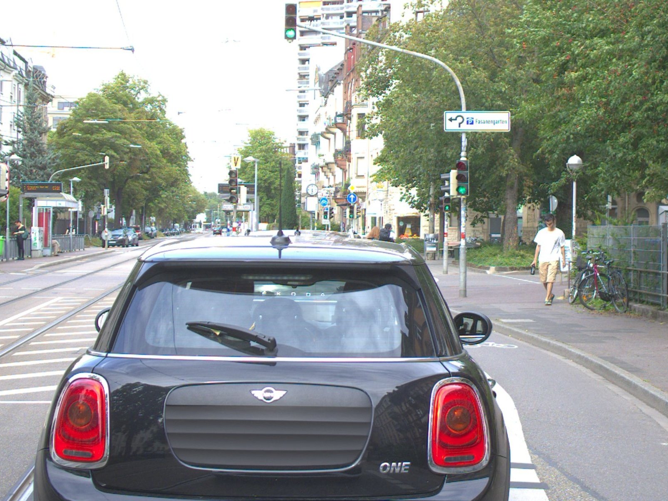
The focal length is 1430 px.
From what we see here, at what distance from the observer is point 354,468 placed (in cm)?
460

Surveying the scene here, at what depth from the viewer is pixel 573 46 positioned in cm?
1944

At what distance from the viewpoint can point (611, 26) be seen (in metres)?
19.5

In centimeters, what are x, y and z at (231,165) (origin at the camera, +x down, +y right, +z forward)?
(-273, -329, 4600)

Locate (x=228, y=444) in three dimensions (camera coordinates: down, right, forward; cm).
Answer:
(63, -35, 471)

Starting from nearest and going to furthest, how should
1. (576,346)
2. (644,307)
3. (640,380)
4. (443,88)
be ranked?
(640,380), (576,346), (644,307), (443,88)

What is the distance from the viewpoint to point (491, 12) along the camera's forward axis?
2110 inches

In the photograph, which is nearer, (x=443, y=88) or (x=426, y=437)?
(x=426, y=437)

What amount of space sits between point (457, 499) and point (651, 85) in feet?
46.6

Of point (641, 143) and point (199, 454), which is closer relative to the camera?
point (199, 454)

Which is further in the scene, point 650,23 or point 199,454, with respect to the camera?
point 650,23

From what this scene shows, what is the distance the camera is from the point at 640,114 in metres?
18.1

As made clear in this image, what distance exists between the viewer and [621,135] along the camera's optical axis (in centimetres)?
2011

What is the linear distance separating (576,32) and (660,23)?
1853mm

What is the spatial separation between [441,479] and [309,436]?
0.45 m

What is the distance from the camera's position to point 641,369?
48.4 ft

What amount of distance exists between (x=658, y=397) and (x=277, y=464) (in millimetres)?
8704

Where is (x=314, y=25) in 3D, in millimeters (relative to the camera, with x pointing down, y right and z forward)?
(-5078, -441, 32491)

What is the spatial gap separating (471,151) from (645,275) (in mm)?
28581

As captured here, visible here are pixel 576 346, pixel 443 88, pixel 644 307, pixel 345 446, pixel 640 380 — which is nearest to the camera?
pixel 345 446

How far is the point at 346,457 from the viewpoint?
4.57m

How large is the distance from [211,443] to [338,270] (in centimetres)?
74

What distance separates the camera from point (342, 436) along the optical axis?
183 inches
